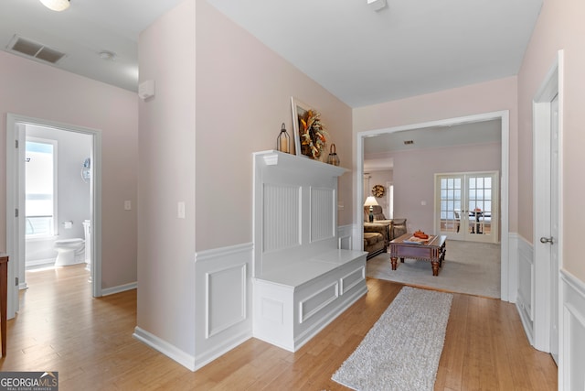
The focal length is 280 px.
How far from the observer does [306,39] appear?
2.66 m

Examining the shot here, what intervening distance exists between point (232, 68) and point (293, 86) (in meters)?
0.99

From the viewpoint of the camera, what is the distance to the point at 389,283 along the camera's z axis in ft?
13.2

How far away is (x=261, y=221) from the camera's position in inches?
102

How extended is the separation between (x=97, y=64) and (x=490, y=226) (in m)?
9.16

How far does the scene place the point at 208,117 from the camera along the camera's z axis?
6.96ft

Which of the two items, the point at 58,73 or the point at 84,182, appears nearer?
the point at 58,73

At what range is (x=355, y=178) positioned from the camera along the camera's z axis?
4.63 metres

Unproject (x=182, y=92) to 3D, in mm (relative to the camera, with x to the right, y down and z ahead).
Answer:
(-832, -780, 2104)

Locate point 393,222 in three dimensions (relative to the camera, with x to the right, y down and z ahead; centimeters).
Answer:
(278, 76, 768)

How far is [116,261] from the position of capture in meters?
3.69

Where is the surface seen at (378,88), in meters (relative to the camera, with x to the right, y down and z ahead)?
(1.17, -1.45, 3.77)

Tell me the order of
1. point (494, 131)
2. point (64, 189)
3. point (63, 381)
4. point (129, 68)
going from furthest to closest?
1. point (494, 131)
2. point (64, 189)
3. point (129, 68)
4. point (63, 381)

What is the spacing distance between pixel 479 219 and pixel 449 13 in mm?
7112

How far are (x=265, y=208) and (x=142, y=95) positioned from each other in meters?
1.45

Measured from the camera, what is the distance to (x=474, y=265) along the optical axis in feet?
16.9

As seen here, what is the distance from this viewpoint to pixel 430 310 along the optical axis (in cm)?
302

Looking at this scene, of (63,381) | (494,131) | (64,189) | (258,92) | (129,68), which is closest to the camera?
(63,381)

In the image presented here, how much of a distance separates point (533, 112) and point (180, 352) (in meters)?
3.46

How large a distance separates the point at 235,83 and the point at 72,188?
5.01 meters

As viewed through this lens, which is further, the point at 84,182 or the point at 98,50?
the point at 84,182

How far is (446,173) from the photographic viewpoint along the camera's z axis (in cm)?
816

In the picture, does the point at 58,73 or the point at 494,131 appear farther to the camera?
the point at 494,131
